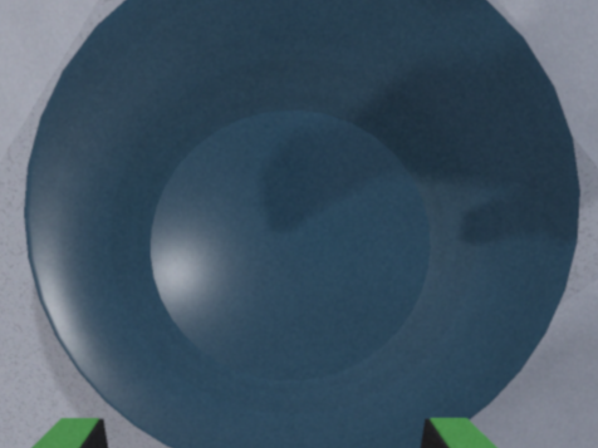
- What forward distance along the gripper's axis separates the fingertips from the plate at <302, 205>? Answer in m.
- 0.099 m
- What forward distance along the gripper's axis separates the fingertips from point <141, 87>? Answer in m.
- 0.091 m
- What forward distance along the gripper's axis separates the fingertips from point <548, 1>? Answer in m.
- 0.097 m
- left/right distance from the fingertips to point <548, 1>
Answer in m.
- 0.115 m to the right
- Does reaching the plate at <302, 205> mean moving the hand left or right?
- right
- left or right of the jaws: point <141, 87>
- left
